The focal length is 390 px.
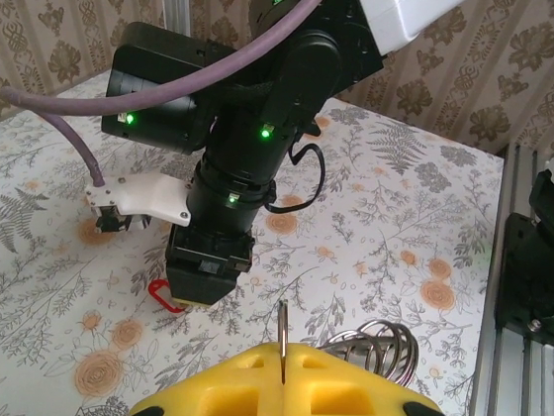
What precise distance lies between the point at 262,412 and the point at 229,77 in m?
0.204

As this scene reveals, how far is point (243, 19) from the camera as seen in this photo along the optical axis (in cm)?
80.7

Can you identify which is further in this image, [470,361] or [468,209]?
[468,209]

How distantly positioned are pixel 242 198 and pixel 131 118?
92 mm

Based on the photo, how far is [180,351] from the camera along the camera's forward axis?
1.170ft

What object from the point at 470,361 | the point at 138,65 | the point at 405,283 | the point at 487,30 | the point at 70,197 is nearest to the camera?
the point at 138,65

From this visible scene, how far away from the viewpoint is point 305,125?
23.8 centimetres

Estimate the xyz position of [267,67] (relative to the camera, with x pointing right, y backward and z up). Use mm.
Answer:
(-5, -224, 81)

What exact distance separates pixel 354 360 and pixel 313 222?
0.604ft

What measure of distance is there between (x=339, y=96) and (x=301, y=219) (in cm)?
40.6

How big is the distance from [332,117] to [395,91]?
15.1 centimetres

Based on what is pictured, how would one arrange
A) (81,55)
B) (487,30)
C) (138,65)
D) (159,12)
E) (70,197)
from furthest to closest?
(159,12), (81,55), (487,30), (70,197), (138,65)

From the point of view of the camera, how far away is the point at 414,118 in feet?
2.487

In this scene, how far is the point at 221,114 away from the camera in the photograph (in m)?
0.256

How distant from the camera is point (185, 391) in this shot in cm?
6.8

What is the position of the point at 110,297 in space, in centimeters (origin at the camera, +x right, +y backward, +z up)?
(-17.0, -38.7, -9.1)

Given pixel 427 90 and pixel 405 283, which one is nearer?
pixel 405 283

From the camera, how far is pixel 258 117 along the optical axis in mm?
237

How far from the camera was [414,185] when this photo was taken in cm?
57.8

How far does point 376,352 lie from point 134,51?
328 millimetres

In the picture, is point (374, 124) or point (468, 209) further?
point (374, 124)

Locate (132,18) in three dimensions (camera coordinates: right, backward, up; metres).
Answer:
(-0.290, -0.775, 0.379)

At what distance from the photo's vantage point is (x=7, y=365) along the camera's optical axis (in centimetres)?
32.8
